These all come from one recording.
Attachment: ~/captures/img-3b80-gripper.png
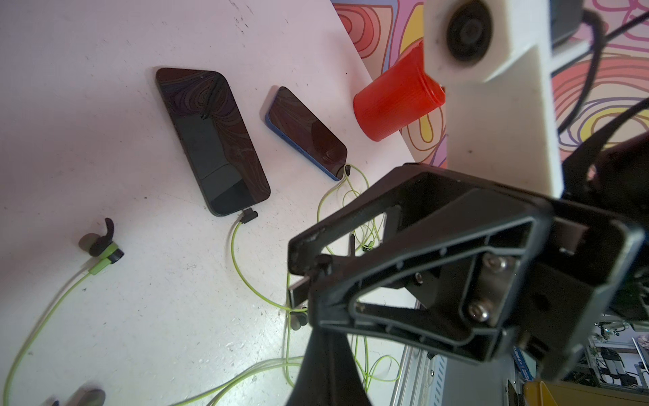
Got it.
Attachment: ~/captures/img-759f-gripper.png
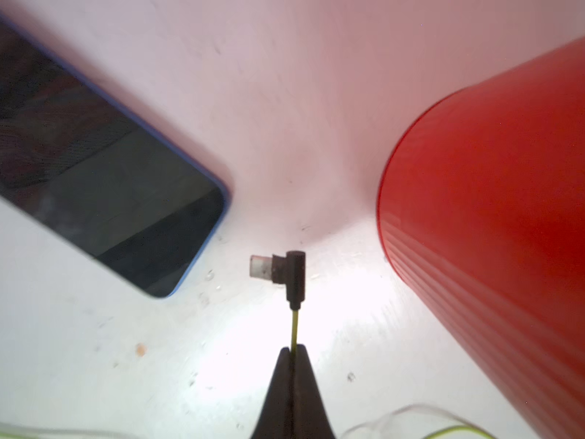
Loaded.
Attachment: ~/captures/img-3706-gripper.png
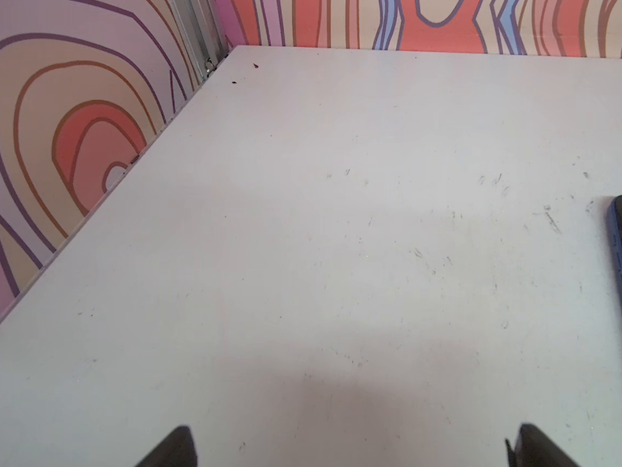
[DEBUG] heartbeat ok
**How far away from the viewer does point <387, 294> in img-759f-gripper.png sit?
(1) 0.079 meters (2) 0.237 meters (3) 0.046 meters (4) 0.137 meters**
(4)

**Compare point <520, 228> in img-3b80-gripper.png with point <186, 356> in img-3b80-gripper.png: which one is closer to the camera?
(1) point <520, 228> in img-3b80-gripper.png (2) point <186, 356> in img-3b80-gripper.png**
(1)

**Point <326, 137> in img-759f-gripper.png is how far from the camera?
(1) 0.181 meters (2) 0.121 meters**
(2)

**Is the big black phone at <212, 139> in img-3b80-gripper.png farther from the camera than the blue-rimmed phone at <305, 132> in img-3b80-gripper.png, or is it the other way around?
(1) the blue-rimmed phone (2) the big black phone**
(1)

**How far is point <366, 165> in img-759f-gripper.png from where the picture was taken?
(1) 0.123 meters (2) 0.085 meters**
(1)

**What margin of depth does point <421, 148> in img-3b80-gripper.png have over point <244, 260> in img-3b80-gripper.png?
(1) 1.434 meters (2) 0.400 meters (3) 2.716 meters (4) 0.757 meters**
(2)

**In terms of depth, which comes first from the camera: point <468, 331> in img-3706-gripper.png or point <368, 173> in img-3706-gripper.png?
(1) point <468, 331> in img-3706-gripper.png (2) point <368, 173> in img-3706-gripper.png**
(1)

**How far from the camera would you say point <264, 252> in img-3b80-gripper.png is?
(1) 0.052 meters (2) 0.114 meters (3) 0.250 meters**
(3)

